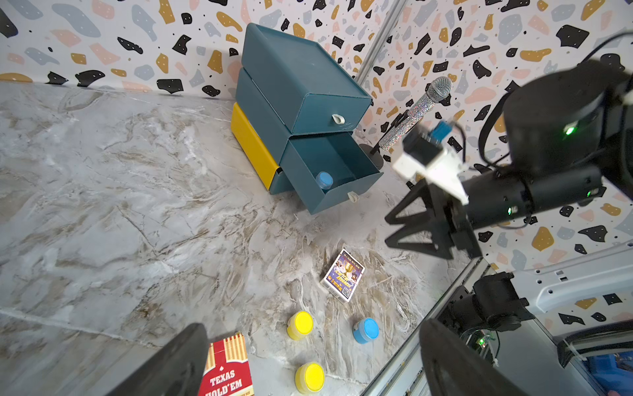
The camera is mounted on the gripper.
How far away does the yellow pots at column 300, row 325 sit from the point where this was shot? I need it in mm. It's 328 mm away.
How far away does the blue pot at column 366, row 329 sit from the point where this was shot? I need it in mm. It's 371 mm away.
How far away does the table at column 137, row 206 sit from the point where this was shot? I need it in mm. It's 355 mm away.
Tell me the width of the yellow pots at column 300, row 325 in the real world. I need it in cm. About 4.4 cm.
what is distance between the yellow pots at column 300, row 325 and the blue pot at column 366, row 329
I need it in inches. About 4.7 in, straight-line.
